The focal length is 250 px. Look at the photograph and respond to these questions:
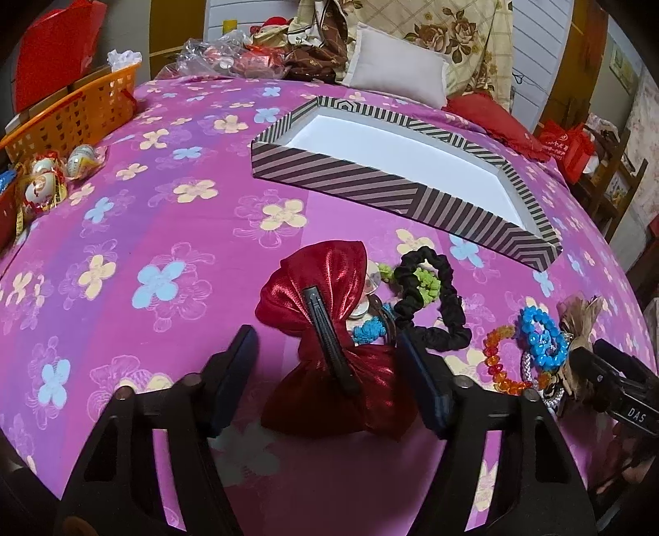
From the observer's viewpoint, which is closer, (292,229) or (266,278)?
(266,278)

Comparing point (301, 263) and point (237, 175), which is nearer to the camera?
point (301, 263)

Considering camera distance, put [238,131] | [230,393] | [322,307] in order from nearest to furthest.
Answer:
[230,393] < [322,307] < [238,131]

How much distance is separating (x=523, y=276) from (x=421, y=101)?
82.4 centimetres

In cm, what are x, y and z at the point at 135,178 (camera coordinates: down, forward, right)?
(-9.9, 20.5, -20.6)

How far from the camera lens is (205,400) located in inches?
2.61

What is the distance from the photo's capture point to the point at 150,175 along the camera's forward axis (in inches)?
8.30

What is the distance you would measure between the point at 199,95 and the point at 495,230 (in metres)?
0.606

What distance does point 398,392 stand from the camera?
0.103m

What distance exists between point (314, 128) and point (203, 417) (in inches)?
13.58

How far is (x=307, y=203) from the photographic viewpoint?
20.5 centimetres

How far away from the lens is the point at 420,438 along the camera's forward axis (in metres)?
0.104

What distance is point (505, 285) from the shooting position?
0.601 ft

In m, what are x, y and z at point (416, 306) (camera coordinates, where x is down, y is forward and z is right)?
(0.021, 0.137, 0.052)

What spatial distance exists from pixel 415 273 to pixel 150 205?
223mm

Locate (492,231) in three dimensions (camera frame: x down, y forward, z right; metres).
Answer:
(-0.035, 0.193, 0.151)

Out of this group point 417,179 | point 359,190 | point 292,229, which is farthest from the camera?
point 417,179

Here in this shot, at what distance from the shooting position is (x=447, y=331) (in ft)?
0.482

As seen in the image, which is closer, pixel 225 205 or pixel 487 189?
pixel 225 205

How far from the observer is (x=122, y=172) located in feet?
0.692

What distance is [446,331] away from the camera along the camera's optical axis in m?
0.147

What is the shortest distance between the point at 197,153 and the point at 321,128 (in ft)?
0.552

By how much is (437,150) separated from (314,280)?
0.342 m
